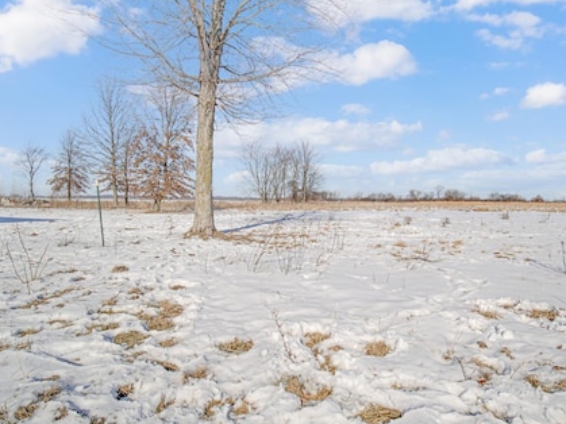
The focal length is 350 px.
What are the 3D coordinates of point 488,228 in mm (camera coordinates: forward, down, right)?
(11933, 634, 7532)

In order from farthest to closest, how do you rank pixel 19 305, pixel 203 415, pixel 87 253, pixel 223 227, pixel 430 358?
1. pixel 223 227
2. pixel 87 253
3. pixel 19 305
4. pixel 430 358
5. pixel 203 415

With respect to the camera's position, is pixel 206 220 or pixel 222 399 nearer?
pixel 222 399

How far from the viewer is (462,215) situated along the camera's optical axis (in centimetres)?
1924

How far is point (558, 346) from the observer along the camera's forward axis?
300 cm

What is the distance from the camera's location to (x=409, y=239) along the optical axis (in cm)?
965

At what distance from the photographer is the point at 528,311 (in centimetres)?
391

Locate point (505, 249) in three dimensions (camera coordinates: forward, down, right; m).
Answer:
(7.77, 0.90, 5.36)

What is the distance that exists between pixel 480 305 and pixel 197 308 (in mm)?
3451

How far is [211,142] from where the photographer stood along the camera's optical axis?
9.30m

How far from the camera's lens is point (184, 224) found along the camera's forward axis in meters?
13.6

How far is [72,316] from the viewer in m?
4.23

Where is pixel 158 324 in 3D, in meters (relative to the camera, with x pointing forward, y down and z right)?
(4.05, 1.20, -1.28)

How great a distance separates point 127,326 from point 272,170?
50.5m

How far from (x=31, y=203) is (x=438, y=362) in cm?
3949

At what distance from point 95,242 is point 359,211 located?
1816 centimetres

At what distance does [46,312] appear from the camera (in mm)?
4338

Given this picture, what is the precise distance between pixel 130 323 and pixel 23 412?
1.56m

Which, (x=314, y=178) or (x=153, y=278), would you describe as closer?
(x=153, y=278)

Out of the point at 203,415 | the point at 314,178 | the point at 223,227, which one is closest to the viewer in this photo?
the point at 203,415

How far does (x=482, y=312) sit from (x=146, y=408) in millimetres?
3528

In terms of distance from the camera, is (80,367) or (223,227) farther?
(223,227)

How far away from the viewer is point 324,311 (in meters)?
4.13
